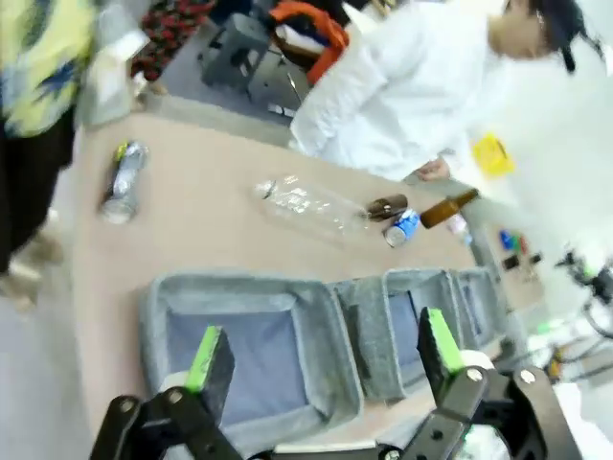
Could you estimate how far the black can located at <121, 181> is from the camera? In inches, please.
16.1

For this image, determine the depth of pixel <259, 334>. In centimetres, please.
49.4

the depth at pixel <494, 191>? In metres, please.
2.170

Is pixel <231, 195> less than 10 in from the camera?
nope

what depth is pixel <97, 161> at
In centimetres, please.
44.3

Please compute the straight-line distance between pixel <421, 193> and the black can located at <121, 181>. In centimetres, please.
92.5

